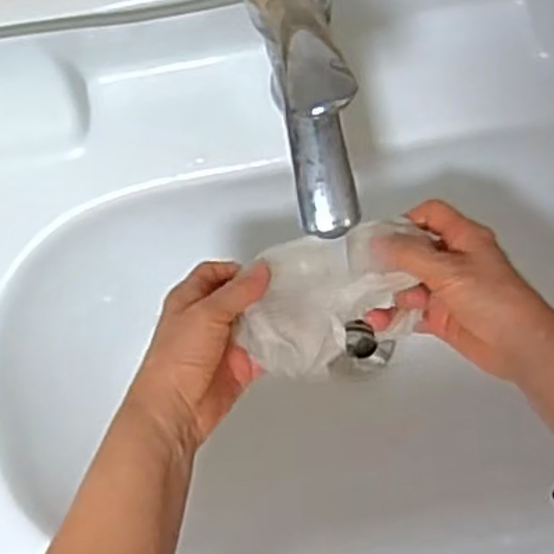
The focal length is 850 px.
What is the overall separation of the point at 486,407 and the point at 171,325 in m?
0.324

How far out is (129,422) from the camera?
459mm

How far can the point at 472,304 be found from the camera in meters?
0.480

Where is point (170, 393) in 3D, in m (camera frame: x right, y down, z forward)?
(-0.058, 0.064, 0.473)

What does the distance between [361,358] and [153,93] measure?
0.275 m

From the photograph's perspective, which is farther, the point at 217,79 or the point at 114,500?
the point at 217,79

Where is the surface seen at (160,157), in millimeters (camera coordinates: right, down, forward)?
(-86, -89, 634)

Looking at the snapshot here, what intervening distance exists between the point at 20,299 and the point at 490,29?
0.387m

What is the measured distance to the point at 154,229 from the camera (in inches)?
25.37

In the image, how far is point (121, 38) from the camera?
1.959ft

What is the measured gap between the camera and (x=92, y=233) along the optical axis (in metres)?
0.629

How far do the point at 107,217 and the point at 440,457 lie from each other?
1.116ft

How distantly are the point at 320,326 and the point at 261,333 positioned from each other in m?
0.036

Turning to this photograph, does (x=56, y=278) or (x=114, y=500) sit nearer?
(x=114, y=500)

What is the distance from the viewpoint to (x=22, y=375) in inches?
24.42

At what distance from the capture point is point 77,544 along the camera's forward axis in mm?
398

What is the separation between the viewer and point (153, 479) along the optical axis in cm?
43.5

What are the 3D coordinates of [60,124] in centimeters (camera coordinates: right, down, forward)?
(-16.3, -11.6, 65.2)

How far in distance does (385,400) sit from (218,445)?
0.146m

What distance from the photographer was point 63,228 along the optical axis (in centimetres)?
62.2
